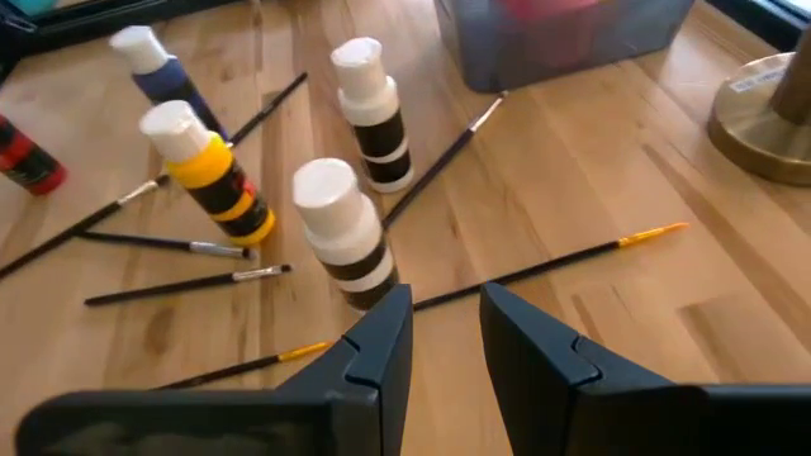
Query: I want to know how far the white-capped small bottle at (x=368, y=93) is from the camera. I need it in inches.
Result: 8.7 inches
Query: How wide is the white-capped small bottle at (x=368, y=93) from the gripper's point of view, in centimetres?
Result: 2.9 centimetres
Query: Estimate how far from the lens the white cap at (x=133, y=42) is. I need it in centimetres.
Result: 26.8 centimetres
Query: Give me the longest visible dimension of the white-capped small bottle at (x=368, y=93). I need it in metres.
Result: 0.099 metres
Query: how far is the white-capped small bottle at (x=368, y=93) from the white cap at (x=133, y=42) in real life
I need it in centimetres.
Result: 17.3 centimetres
